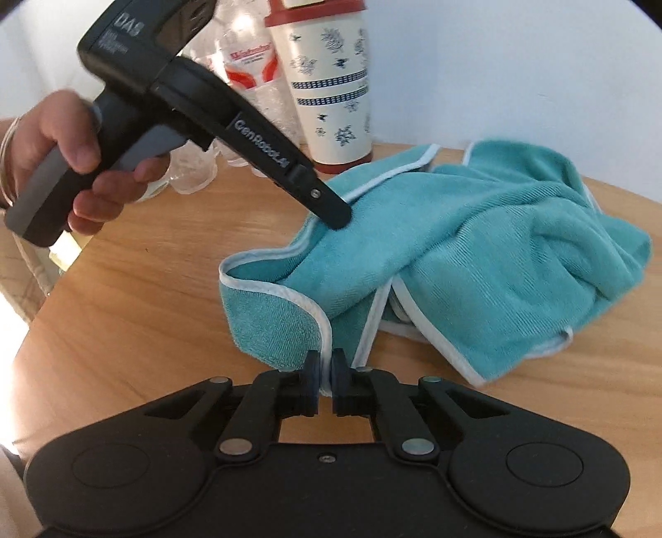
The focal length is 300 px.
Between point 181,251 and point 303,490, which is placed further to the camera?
point 181,251

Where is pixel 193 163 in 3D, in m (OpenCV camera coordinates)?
(-0.154, -0.154, 0.324)

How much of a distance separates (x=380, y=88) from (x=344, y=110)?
0.221 ft

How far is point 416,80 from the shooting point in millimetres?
241

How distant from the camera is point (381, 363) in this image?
17.5 centimetres

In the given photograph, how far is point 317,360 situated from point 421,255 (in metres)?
0.088

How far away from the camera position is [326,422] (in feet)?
0.492

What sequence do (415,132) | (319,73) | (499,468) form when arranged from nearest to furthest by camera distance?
1. (499,468)
2. (319,73)
3. (415,132)

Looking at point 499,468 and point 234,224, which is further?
point 234,224

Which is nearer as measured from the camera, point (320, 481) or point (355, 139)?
point (320, 481)

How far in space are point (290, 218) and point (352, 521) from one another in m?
0.254

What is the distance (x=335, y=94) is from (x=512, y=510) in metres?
0.288

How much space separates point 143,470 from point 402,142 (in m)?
0.362

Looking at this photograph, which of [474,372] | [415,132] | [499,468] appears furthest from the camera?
[415,132]

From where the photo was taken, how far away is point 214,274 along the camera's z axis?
243 mm

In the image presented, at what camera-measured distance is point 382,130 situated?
30.8 cm

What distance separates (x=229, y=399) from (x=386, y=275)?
0.368 feet

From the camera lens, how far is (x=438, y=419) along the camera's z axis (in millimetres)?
71

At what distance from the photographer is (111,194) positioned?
13.9cm

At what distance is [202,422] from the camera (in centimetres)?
6.5

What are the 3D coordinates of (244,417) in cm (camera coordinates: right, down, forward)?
(-1.8, 3.1, 6.7)

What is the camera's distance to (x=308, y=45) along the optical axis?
182 mm

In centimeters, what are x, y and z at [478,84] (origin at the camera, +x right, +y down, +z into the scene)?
(15.9, -20.3, 21.4)
